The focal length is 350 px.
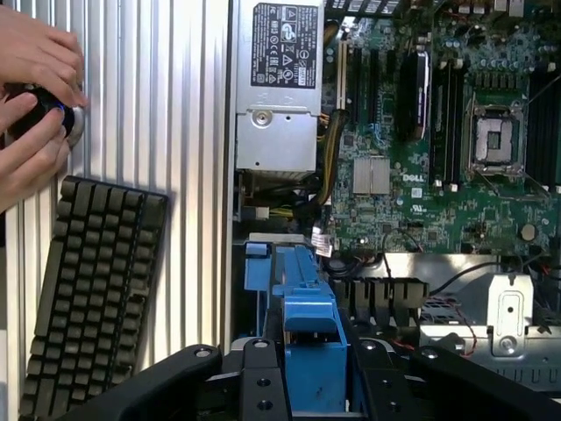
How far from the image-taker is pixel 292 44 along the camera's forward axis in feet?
0.88

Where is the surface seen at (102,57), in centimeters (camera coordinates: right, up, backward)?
(-22.2, 19.7, -42.8)

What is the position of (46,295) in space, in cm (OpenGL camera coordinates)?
(-27.6, -9.5, -40.2)

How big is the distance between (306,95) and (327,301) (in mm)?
189

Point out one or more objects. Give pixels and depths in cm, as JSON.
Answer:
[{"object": "motherboard", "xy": [422, 167], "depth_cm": 42.7}, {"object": "power supply", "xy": [276, 97], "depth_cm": 26.9}, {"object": "black keyboard", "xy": [92, 298], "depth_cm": 40.3}]

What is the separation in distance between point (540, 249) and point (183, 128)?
473mm

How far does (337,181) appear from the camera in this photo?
423mm

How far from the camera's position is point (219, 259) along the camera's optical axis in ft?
1.46

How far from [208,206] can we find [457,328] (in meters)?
0.32

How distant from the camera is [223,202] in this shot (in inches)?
10.54

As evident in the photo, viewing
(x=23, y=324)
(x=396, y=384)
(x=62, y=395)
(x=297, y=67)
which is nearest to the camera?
(x=396, y=384)

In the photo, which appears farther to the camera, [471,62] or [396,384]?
[471,62]

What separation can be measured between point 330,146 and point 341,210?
4.31 inches

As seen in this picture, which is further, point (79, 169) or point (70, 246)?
point (79, 169)

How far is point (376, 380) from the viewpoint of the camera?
0.09 meters

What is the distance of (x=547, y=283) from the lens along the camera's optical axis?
43.5 centimetres

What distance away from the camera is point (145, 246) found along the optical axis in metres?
0.41

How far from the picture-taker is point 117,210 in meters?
0.40
